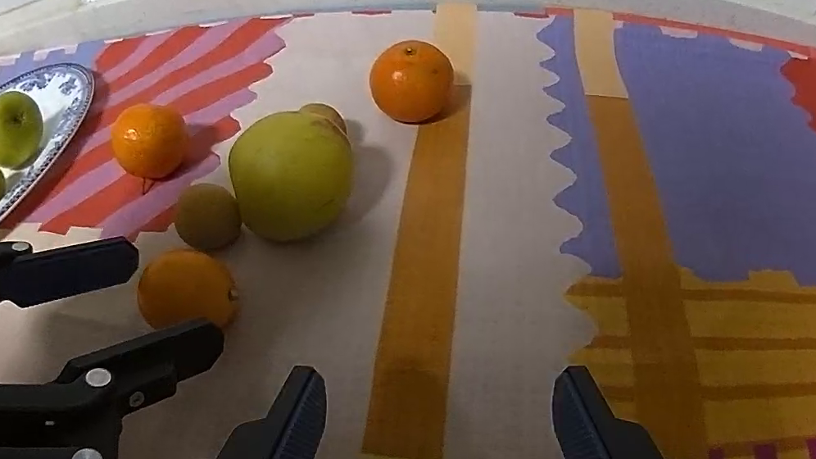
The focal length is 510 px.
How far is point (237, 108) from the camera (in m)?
0.260
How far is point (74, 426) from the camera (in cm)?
8.9
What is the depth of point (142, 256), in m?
0.195
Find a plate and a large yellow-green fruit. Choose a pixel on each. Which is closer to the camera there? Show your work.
Plate: pixel (61, 89), depth ≈ 28.4 cm
Large yellow-green fruit: pixel (292, 163), depth ≈ 17.0 cm
Comparison: 17.0 < 28.4
Closer: large yellow-green fruit
